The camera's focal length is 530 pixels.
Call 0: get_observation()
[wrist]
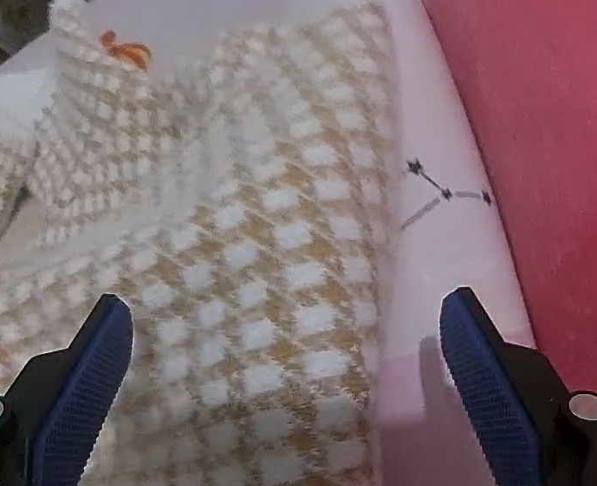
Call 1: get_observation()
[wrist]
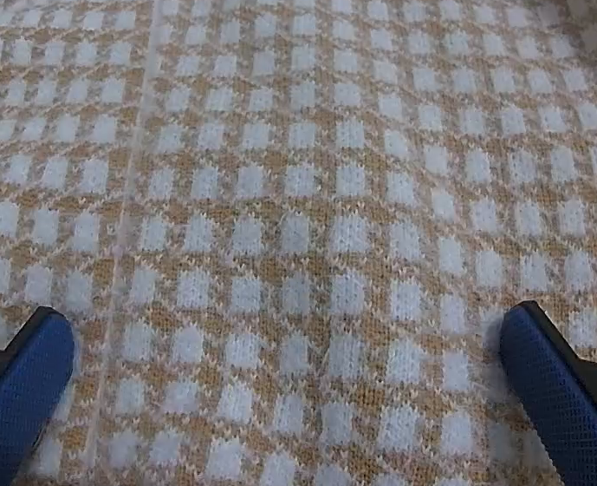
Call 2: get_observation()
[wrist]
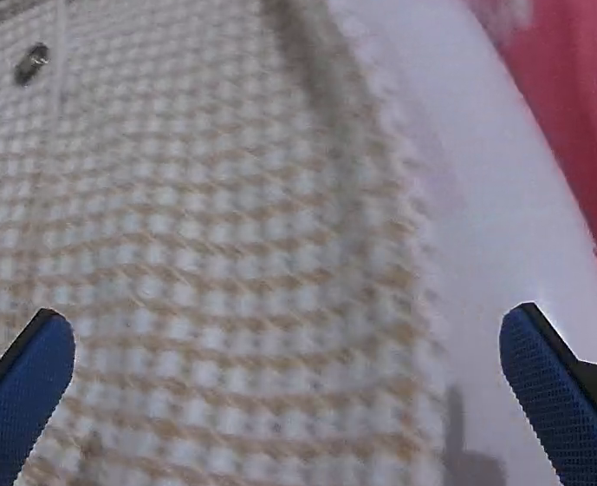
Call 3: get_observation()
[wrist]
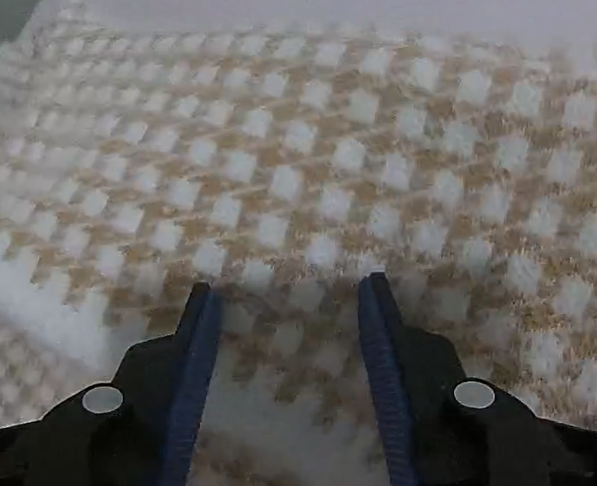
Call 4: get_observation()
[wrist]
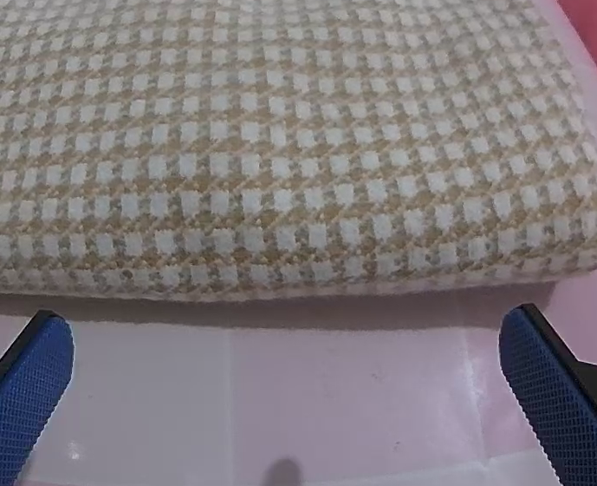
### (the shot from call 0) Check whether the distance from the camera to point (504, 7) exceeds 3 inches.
Yes

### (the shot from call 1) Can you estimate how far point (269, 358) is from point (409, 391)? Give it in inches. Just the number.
1.2

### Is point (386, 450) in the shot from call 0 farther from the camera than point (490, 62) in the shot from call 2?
No

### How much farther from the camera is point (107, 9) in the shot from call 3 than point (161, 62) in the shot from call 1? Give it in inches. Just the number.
5.7

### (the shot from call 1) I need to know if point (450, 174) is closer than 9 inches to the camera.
Yes

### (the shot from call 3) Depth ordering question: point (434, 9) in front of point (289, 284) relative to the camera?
No

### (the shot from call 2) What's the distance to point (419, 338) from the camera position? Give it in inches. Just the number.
5.4

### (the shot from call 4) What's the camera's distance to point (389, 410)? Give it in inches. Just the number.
7.5

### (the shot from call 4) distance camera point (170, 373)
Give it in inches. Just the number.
7.8

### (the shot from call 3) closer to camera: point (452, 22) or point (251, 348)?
point (251, 348)

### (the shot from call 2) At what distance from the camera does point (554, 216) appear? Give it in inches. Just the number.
6.3

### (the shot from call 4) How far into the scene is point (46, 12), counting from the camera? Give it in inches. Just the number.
9.3

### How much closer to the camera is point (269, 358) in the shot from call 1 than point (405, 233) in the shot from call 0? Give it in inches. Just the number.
2.4

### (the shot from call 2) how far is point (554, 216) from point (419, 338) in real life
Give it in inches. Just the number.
2.5

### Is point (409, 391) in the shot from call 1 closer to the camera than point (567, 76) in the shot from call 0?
Yes

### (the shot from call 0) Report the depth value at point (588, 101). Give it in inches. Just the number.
5.3

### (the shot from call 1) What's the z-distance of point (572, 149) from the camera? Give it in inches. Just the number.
4.8

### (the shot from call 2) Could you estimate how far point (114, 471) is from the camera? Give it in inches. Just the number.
6.1

